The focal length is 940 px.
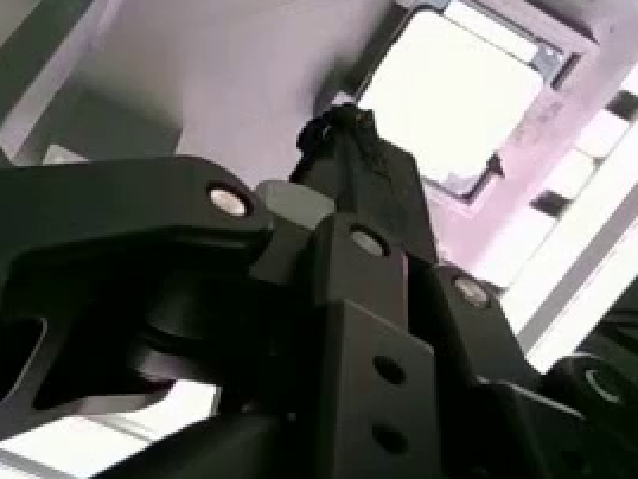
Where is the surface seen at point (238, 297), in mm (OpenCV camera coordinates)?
(-10, 7, 114)

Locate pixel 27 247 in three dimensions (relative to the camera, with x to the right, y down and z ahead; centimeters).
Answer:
(-2.9, 0.1, 9.2)

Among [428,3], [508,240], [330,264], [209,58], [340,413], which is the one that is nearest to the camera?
[340,413]

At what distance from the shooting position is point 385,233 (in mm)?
135

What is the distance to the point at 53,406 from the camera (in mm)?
105

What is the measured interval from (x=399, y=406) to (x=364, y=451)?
1.0 centimetres

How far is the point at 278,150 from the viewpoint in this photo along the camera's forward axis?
0.296 meters

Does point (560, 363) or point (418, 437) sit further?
point (560, 363)

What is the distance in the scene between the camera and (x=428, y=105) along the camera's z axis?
0.270m

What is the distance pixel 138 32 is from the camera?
0.275 m

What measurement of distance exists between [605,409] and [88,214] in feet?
0.219

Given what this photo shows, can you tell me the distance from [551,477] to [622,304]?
1.325 m

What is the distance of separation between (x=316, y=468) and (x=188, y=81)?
8.61 inches

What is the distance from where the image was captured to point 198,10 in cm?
27.2

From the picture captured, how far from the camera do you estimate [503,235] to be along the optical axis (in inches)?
12.49

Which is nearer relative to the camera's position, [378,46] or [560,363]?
[560,363]

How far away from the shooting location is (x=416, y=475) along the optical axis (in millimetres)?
84

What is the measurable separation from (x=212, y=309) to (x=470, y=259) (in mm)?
214

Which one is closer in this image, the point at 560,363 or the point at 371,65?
the point at 560,363

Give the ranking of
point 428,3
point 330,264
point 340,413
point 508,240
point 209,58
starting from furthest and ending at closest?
point 508,240 > point 209,58 > point 428,3 > point 330,264 > point 340,413

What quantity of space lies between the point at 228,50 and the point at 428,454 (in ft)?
0.685

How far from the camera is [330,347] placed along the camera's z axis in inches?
3.78

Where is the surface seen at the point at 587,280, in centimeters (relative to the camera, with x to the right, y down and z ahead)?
(9.3, 1.4, 32.8)
